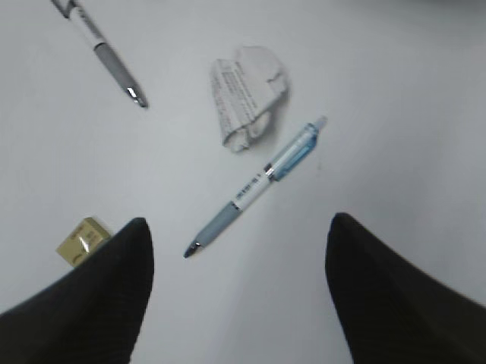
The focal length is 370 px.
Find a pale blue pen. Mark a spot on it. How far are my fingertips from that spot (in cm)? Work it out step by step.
Where the fingertips would meet: pixel (240, 246), depth ≈ 12.1 cm
Pale blue pen: pixel (302, 144), depth ≈ 26.7 cm
Forward = object depth − fingertip depth = 26.7 − 12.1 = 14.6 cm
Right of the fingertips ≈ 4.3 cm
Down from the fingertips ≈ -4.2 cm
Distance = √(forward² + right² + down²) = √(14.6² + 4.3² + (-4.2)²) = 15.8 cm
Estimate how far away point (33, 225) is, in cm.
28.3
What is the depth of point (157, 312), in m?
0.281
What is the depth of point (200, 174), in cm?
27.8
